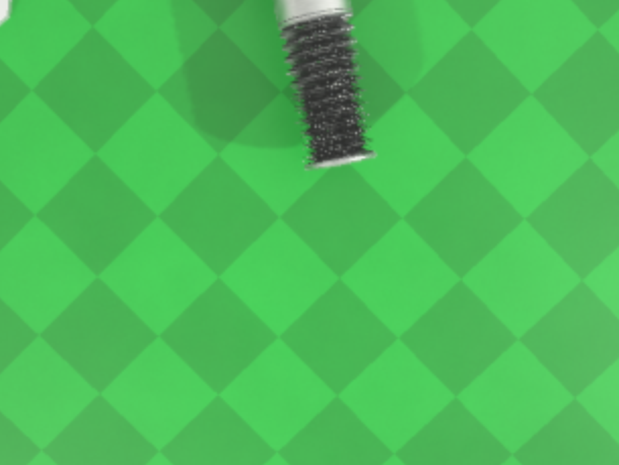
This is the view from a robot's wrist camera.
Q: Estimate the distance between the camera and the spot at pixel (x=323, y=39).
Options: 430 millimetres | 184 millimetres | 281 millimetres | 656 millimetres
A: 184 millimetres
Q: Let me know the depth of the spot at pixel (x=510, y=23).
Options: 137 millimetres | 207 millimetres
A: 207 millimetres
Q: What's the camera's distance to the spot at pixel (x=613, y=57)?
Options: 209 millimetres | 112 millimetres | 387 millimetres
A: 209 millimetres
